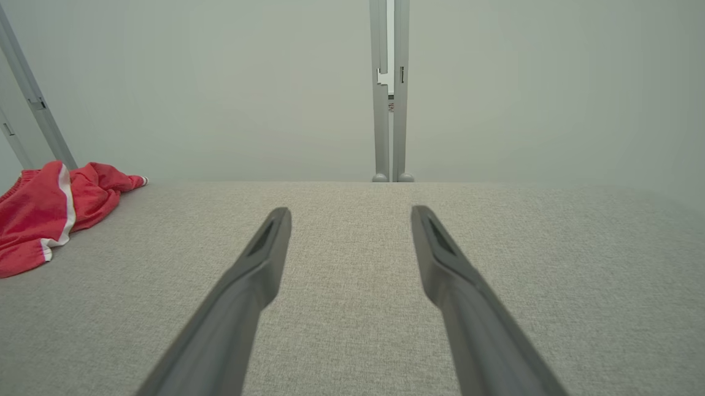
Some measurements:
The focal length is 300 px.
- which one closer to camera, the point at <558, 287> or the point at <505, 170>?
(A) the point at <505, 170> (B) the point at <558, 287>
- B
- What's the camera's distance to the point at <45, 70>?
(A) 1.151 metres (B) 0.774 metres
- B
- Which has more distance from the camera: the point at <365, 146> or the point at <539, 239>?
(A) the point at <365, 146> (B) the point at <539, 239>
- A
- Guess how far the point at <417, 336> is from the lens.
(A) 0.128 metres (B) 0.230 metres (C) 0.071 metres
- B
